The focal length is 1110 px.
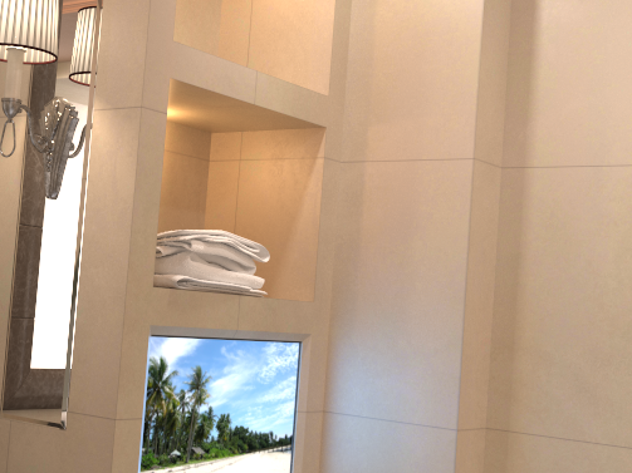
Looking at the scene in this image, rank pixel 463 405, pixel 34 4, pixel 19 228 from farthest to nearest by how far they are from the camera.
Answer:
pixel 463 405, pixel 19 228, pixel 34 4

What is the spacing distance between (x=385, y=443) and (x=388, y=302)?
342 mm

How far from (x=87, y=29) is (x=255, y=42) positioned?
2.32 feet

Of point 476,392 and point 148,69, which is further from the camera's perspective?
point 476,392

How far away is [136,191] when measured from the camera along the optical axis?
2255 millimetres

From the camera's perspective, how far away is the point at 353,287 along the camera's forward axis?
2833 mm

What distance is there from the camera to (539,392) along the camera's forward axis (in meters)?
2.70

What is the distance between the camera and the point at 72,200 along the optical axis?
234cm

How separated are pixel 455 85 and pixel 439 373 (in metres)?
0.69

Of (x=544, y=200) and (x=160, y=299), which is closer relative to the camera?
(x=160, y=299)

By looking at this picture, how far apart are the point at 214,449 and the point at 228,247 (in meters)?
0.46

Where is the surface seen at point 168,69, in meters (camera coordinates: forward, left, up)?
(2.33, 0.31, 0.35)

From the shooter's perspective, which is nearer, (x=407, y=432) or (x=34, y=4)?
(x=34, y=4)

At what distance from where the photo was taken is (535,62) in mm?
2786

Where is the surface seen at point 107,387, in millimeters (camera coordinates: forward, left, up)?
(2239, 424, -307)

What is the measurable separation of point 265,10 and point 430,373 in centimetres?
106

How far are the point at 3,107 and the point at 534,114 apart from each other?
1283 mm

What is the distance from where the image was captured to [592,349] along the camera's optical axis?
2640 millimetres

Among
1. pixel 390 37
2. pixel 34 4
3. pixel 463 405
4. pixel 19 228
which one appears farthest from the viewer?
pixel 390 37

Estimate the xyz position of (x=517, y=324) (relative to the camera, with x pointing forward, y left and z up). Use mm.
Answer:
(2747, -481, -212)

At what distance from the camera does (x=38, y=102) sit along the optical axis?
7.99 ft

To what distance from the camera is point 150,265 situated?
7.52 ft

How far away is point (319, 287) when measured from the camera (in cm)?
282
